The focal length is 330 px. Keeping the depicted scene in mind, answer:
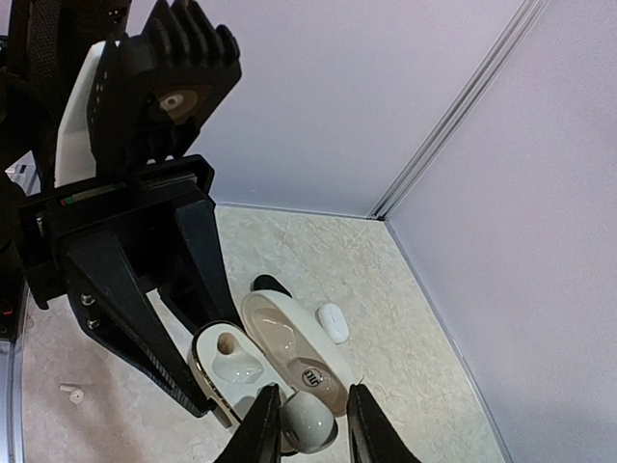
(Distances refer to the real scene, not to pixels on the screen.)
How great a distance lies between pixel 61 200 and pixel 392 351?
1.735ft

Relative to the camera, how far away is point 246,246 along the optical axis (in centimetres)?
54.3

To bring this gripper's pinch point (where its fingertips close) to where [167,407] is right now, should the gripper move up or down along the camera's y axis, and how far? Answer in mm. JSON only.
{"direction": "down", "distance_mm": 149}

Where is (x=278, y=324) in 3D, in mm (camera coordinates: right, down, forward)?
(-11, 32, 110)

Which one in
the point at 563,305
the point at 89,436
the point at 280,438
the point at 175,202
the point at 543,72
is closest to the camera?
the point at 280,438

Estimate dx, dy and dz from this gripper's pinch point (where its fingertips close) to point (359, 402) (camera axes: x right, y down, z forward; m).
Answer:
(0.012, -0.007, -0.015)

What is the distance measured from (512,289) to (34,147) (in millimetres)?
688

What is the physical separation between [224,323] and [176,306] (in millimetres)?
55

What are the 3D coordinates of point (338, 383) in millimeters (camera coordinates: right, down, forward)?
(9, 50, 98)

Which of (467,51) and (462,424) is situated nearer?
(462,424)

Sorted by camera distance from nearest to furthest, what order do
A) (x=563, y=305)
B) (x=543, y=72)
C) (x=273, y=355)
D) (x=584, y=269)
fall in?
(x=273, y=355) → (x=584, y=269) → (x=563, y=305) → (x=543, y=72)

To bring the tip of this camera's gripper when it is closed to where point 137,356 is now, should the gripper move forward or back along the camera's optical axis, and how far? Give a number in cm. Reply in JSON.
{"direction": "forward", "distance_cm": 2.5}

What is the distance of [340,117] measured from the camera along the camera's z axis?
1.927 ft

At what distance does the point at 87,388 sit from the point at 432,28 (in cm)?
74.1

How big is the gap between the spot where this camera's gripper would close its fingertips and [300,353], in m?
0.017

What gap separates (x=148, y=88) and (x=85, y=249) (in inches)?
2.51

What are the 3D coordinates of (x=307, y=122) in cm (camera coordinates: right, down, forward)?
(-0.5, -19.4, 57.2)

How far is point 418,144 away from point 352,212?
0.777 ft

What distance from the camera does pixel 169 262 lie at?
14.2 centimetres

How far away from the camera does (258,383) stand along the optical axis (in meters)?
0.099

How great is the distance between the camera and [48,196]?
101mm

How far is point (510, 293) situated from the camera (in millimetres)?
534

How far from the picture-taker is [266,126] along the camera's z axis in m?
0.552

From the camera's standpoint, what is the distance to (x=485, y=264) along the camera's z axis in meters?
0.587

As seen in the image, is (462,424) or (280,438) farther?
(462,424)

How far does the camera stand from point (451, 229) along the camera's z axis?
2.172 ft
